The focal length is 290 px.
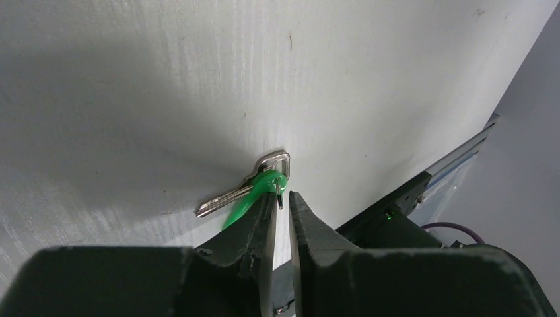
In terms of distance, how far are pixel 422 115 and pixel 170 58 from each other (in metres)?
0.220

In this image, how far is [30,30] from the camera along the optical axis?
2.58 inches

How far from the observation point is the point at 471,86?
0.284 m

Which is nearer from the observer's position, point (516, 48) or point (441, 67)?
point (441, 67)

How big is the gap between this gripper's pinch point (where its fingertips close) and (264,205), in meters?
0.033

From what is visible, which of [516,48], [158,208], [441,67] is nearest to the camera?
[158,208]

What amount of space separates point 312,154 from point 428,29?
108 mm

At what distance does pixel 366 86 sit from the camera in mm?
166

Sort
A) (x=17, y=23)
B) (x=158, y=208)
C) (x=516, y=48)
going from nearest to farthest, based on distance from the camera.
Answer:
(x=17, y=23) → (x=158, y=208) → (x=516, y=48)

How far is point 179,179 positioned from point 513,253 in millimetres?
637

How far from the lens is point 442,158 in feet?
1.233

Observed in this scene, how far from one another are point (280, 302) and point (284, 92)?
21.1cm

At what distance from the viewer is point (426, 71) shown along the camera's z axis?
0.205 meters

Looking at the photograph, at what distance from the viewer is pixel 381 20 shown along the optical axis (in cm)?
14.3

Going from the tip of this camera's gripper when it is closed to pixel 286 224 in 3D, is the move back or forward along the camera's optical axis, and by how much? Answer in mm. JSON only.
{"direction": "forward", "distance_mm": 44}

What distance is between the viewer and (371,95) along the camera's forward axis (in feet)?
0.571

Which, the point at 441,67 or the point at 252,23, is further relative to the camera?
the point at 441,67

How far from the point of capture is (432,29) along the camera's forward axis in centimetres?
17.9

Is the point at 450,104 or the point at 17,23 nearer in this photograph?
the point at 17,23

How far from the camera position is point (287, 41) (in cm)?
11.3

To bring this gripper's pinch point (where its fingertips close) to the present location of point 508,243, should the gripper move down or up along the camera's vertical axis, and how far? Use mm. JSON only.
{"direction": "down", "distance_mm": 135}

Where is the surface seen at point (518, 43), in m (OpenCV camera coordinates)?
(0.260, -0.130, 0.313)

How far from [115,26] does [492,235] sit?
66.6 cm

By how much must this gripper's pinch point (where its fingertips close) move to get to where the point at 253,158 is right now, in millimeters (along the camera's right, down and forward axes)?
(-13, -20, -12)

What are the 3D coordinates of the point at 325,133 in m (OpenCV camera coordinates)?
(0.023, -0.016, 0.164)

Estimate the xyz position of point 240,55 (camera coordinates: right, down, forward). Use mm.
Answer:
(-16, -38, 104)

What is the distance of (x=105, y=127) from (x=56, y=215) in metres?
0.034
